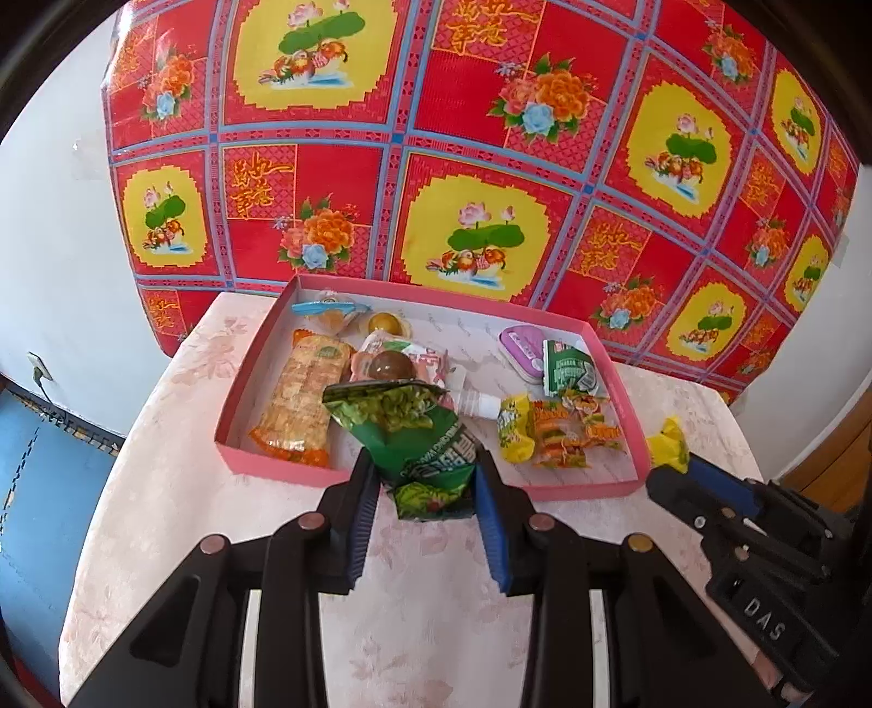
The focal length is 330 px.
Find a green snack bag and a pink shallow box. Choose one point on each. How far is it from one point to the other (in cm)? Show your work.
Green snack bag: at (422, 451), depth ≈ 10.6 cm
Pink shallow box: at (464, 325), depth ≈ 30.1 cm
Offset in the image plane ≈ 7.8 cm
Depth offset = 30.1 - 10.6 = 19.5 cm
Distance = sqrt(offset in the image plane^2 + depth offset^2) = sqrt(7.8^2 + 19.5^2) = 21.0 cm
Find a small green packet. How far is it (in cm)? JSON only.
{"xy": [570, 367], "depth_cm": 23.8}
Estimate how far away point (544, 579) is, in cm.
5.9
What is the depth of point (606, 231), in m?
0.23
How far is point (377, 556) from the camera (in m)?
0.16
